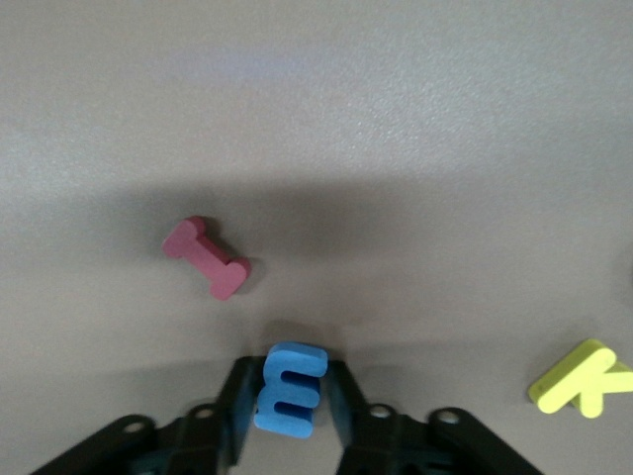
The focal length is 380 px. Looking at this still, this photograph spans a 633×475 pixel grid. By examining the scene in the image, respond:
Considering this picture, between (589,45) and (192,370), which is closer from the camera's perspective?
(589,45)

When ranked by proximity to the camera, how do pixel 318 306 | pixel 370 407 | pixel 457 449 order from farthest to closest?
1. pixel 318 306
2. pixel 370 407
3. pixel 457 449

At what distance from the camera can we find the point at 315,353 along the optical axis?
0.442 feet

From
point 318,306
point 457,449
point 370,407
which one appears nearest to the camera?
point 457,449

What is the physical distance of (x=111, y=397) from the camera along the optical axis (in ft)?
0.509

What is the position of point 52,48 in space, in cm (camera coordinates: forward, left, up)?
(12.8, 9.0, 6.4)

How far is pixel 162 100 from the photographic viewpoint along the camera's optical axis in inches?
5.12

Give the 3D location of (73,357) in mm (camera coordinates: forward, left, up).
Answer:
(152, 98, -48)

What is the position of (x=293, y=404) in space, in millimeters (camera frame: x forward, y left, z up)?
(143, 10, -62)

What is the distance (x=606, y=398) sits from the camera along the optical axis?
0.475ft

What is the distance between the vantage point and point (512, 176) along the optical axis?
5.09 inches

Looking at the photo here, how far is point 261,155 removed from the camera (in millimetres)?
132

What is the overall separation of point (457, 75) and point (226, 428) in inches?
5.23

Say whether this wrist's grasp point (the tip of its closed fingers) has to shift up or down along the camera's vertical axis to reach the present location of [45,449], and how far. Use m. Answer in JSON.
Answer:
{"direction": "down", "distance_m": 0.030}

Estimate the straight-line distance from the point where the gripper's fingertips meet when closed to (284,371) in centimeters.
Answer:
3.1

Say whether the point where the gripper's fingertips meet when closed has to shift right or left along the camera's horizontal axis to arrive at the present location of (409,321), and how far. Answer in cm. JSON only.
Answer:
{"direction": "right", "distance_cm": 4.4}

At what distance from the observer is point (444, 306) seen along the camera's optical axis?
0.458 feet

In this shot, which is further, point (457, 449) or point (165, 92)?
point (165, 92)

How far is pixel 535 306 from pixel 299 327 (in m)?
0.087

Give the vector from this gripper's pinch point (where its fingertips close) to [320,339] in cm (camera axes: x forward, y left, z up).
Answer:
(-1.9, -1.2, 2.2)

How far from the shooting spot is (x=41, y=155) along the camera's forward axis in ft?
0.447

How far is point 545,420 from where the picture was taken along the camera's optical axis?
14.7cm

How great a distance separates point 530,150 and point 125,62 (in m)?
0.140

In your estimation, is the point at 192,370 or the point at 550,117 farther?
the point at 192,370

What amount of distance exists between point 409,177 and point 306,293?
5.6cm

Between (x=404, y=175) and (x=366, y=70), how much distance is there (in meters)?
0.037

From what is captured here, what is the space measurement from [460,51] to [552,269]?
81 millimetres
